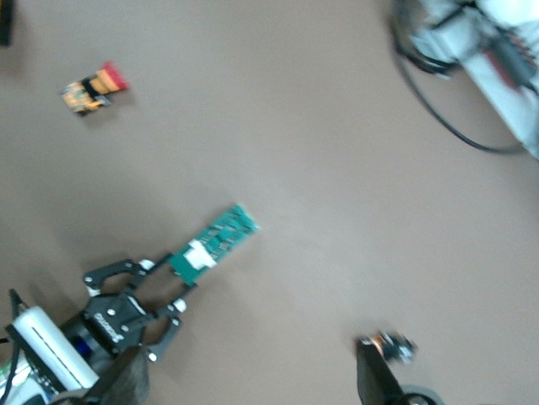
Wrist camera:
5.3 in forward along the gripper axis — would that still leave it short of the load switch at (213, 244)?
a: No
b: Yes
b
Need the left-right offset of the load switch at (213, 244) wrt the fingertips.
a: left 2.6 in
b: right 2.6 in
a
